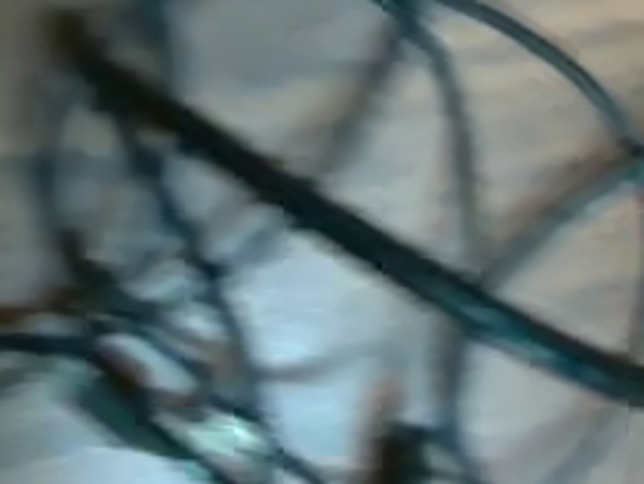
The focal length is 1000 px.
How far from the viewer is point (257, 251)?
0.744 feet

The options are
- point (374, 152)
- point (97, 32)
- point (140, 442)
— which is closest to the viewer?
point (97, 32)

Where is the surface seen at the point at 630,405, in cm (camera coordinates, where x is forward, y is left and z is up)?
(26.9, -8.0, -4.2)

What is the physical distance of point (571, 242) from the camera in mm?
244

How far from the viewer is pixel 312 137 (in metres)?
0.22

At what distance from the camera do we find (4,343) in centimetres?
22.4

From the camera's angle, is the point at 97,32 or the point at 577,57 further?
the point at 577,57

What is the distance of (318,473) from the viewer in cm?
25.8

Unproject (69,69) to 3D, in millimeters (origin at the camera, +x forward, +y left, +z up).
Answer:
(199, 52, 35)

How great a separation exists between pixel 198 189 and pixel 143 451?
0.07 m

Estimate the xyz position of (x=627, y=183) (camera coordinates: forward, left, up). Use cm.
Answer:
(24.0, -7.2, 1.4)

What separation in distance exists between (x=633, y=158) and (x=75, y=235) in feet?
0.42

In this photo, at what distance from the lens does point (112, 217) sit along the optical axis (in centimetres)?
21.6

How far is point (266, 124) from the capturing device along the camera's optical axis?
214mm

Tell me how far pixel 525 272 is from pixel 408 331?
0.103ft

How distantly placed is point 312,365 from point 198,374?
0.089 ft

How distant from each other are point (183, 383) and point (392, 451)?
58 mm

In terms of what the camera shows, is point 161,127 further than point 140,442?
No

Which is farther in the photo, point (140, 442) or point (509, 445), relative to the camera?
point (509, 445)

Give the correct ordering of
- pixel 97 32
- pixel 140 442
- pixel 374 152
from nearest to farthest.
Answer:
pixel 97 32 → pixel 374 152 → pixel 140 442

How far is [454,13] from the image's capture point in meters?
0.21

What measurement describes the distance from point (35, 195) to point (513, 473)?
144 millimetres

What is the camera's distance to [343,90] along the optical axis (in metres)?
0.21
